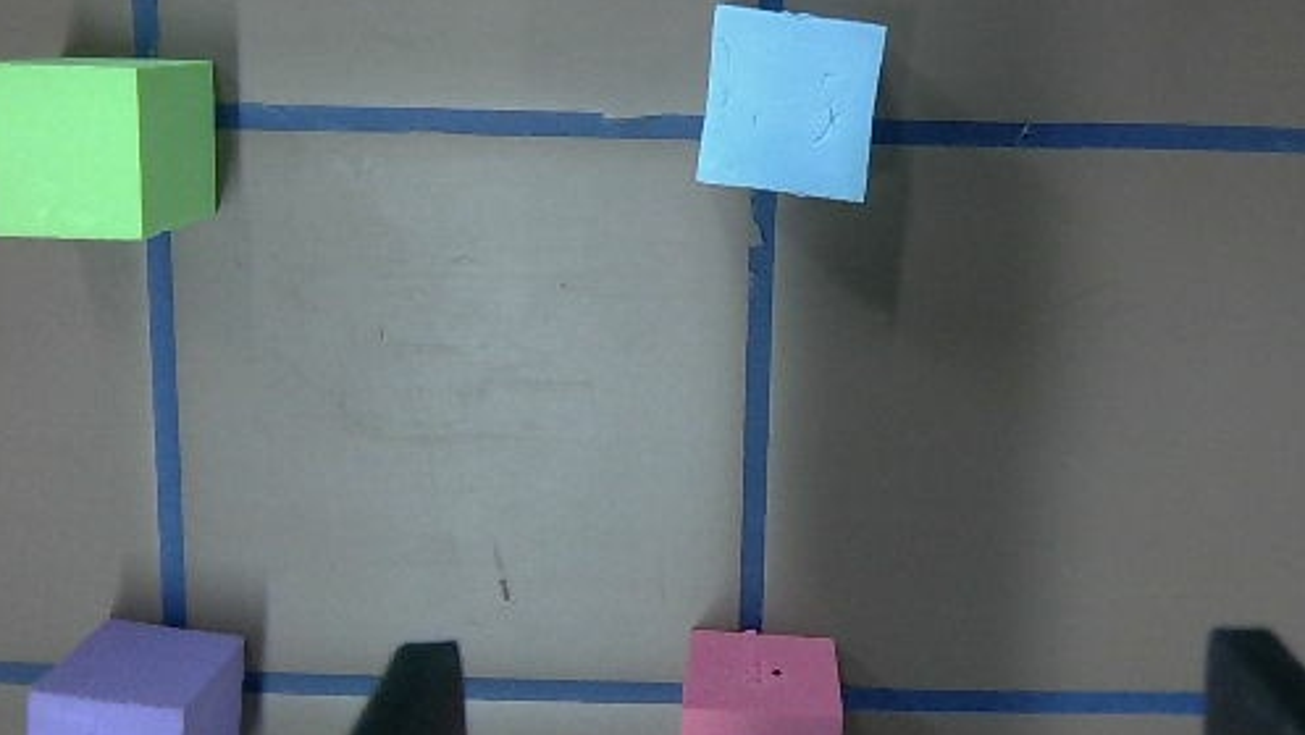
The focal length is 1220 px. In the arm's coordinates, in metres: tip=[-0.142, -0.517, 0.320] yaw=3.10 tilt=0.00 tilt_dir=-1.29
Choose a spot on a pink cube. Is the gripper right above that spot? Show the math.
Pink cube: at (762, 694)
Spot straight below the gripper: (770, 281)
Offset right in the picture ≈ -0.007 m
Offset up in the picture ≈ -0.151 m
Picture right, in the arm's axes = (cos(yaw), sin(yaw)) = (cos(3.10), sin(3.10)) = (-0.999, 0.042)
Picture up, in the arm's axes = (-sin(yaw), cos(yaw)) = (-0.042, -0.999)
Move = offset right · picture right + offset up · picture up = -0.007 · (-0.999, 0.042) + (-0.151) · (-0.042, -0.999) = (0.013, 0.151) m
Goal = tip + move = (-0.142, -0.517) + (0.013, 0.151) = (-0.129, -0.366) m
Length of the move = √(0.013² + 0.151²) = 0.152 m
Lined up (within 0.02 m)? 0.152 ≥ 0.02, so no
